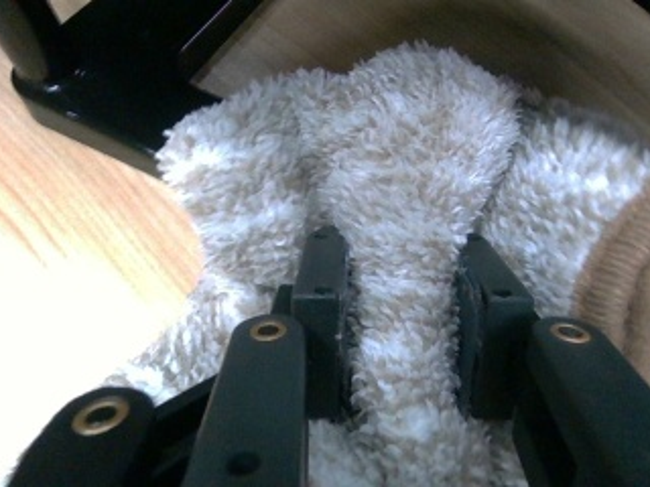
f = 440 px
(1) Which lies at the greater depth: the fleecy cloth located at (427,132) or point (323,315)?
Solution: the fleecy cloth located at (427,132)
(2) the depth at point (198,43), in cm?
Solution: around 15.1 cm
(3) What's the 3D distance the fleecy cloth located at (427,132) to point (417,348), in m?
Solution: around 0.048 m
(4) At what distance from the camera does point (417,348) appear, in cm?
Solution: around 8.7 cm
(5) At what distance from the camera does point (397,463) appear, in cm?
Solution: around 8.0 cm
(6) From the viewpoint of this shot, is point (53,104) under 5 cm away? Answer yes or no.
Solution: no
